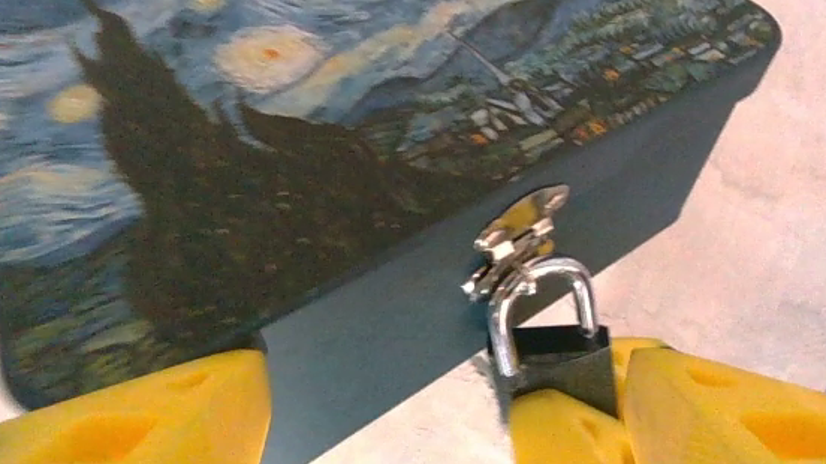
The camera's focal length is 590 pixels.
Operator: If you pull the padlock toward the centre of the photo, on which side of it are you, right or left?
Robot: Left
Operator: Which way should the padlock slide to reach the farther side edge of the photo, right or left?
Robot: Left
